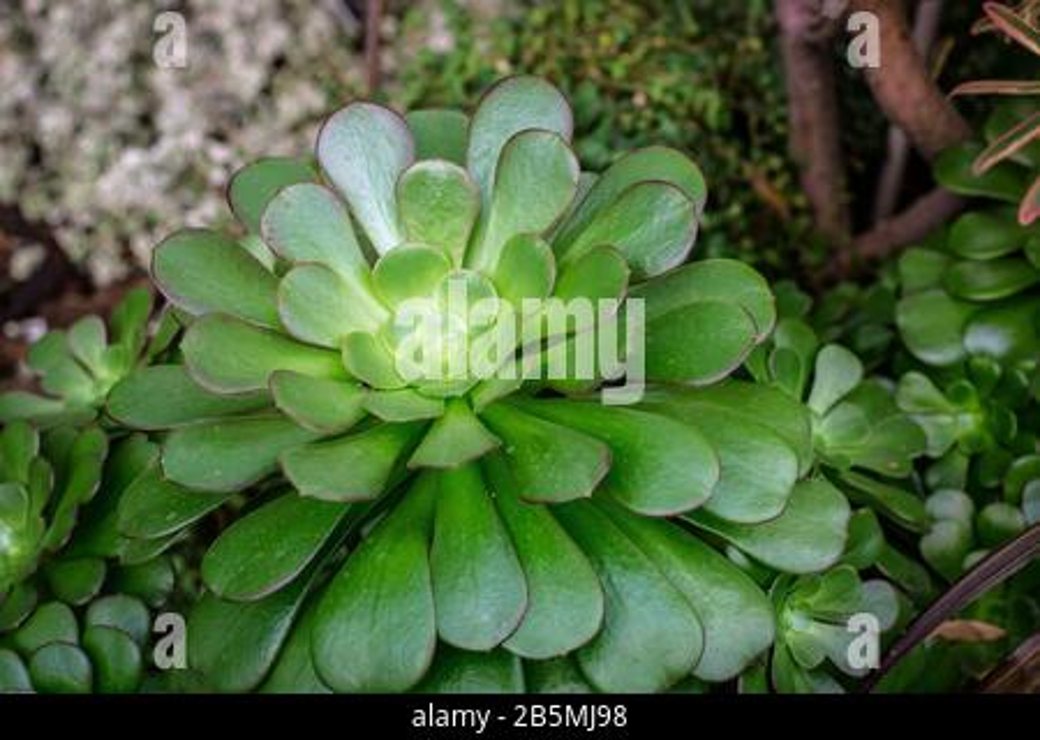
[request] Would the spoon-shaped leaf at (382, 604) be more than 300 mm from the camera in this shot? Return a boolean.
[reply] true
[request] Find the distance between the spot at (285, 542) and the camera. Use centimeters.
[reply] 51.6 cm
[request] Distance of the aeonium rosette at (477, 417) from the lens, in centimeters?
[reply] 53.7 cm
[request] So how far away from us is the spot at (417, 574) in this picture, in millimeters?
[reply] 508 mm
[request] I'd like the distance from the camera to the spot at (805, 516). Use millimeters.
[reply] 530 mm
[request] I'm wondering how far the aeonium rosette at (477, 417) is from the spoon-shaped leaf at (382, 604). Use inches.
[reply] 2.5 in
